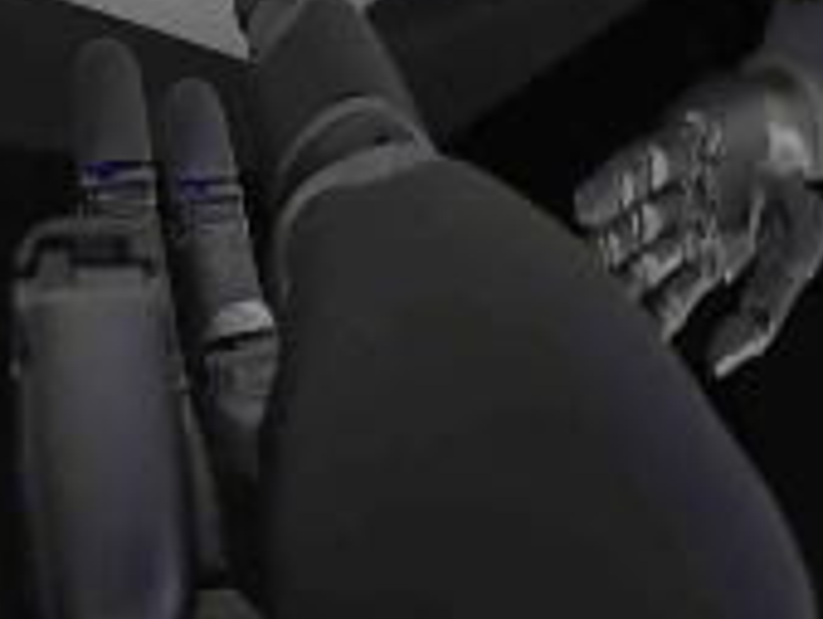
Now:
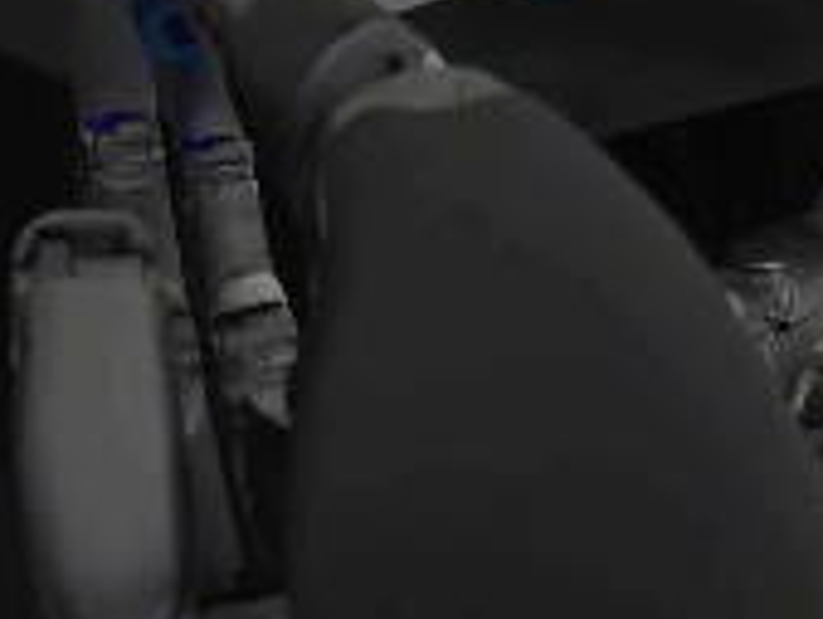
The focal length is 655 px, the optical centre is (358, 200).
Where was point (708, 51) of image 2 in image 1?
out of view
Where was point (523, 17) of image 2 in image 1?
out of view
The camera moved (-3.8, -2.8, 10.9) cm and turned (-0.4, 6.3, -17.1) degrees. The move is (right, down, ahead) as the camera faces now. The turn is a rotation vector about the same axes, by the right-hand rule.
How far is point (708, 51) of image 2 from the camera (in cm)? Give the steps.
In image 1: out of view, so can't triangulate
Estimated depth: about 39.6 cm
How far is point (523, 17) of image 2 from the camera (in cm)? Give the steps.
In image 1: out of view, so can't triangulate
Estimated depth: about 30.2 cm
